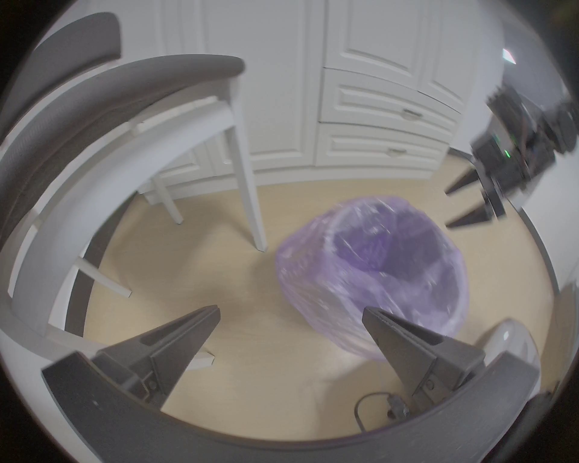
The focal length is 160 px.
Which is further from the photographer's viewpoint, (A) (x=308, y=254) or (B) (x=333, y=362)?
(B) (x=333, y=362)

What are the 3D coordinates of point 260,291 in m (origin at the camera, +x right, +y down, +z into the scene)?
(-0.077, 0.156, 0.387)

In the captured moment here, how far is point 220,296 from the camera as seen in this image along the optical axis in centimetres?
37.5

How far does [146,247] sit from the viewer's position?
1.528ft

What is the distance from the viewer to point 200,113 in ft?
0.433

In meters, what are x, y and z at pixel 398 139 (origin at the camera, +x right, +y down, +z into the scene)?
(0.476, -0.406, 0.532)

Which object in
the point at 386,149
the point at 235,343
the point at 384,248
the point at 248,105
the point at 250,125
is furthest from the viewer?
the point at 386,149

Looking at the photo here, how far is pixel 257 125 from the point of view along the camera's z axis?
453 millimetres

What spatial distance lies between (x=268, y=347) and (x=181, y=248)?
1.370ft

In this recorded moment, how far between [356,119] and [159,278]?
864mm

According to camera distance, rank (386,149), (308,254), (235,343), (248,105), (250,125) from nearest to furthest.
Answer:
(308,254) < (235,343) < (248,105) < (250,125) < (386,149)

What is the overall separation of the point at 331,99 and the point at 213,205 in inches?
23.19

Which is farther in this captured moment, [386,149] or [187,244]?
[386,149]

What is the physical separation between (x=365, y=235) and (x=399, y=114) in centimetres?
59.6

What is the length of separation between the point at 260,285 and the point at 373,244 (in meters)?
0.295

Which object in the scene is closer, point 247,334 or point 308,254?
point 308,254

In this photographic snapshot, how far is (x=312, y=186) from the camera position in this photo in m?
0.661

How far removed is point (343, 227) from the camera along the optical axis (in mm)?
223

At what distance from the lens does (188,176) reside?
54.4cm

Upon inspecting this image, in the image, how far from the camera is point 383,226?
244mm

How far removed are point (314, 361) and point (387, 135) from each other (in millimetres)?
809

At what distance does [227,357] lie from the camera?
0.924 feet

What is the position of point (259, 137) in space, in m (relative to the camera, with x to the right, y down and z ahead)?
(-0.106, -0.330, 0.488)
